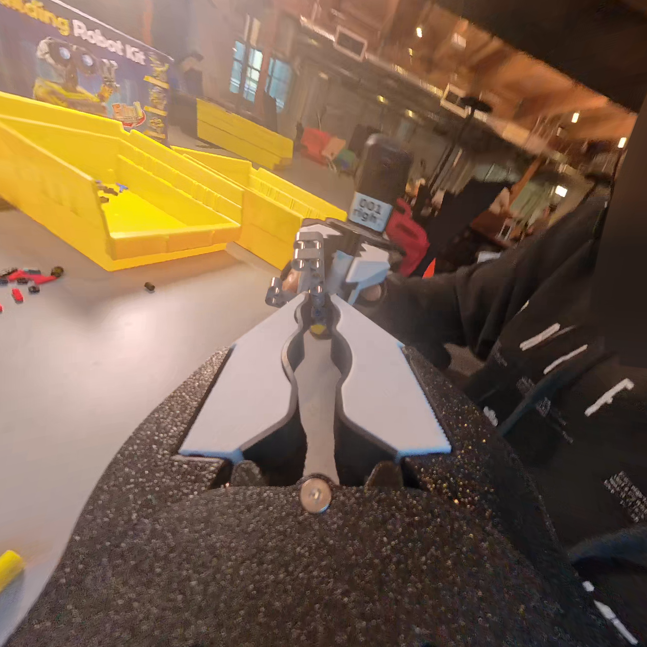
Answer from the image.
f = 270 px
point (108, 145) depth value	47 centimeters
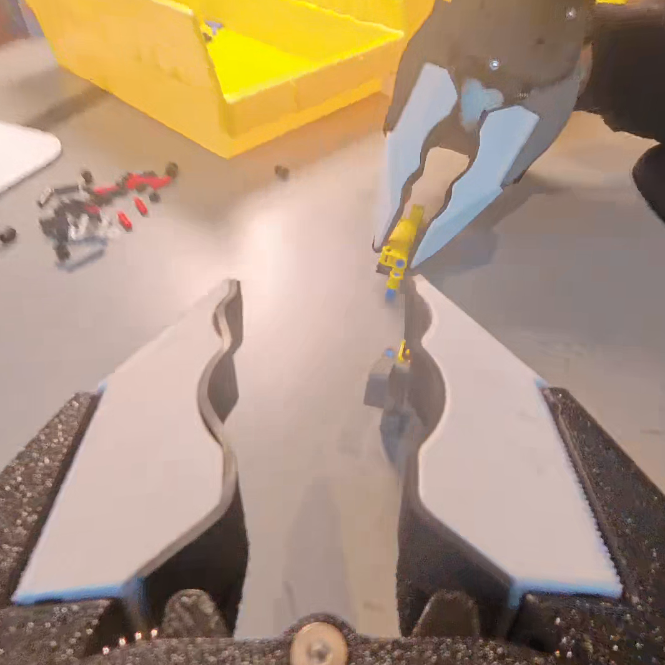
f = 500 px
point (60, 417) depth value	9 centimeters
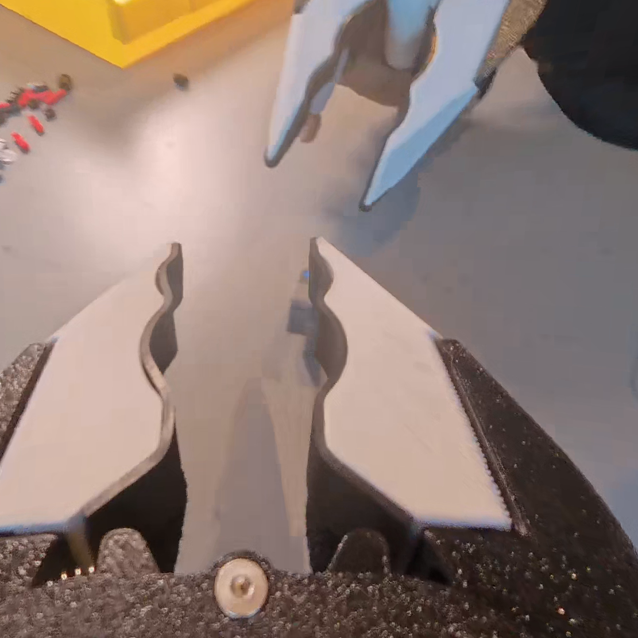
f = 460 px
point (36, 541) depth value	6 centimeters
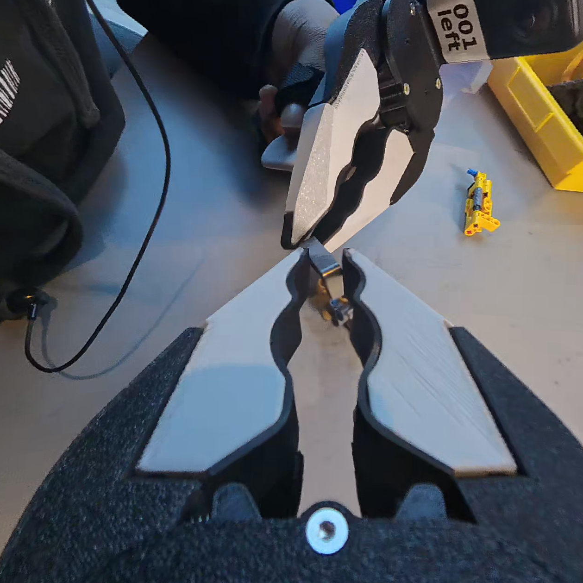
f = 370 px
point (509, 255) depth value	29 centimeters
